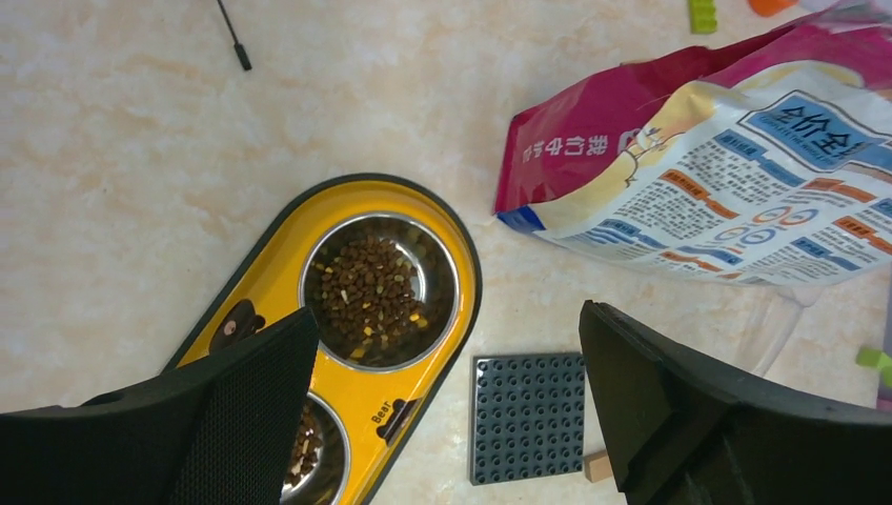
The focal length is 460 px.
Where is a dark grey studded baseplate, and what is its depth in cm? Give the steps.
Location: (528, 402)
Opposite edges: (526, 355), (526, 478)
Size in pixels = 478 − 355 = 123 px
True size ≈ 12.8 cm
Distance = focal length × true size ÷ size in pixels = 460 × 12.8 ÷ 123 = 47.9 cm
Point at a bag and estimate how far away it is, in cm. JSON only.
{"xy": [697, 167], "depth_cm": 29.7}
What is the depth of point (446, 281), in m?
0.423
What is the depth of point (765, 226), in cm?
33.6
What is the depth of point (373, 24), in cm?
43.7
